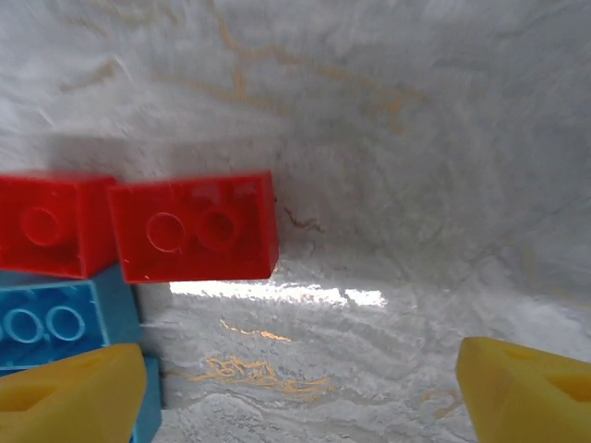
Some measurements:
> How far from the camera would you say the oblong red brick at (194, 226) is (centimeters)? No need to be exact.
I'd estimate 11 cm.
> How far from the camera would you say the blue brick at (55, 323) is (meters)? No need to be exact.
Somewhere near 0.12 m.
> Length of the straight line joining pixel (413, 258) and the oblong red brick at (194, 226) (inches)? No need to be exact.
Just about 3 in.
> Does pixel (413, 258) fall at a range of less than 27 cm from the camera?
Yep.
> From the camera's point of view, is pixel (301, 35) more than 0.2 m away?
Nope.
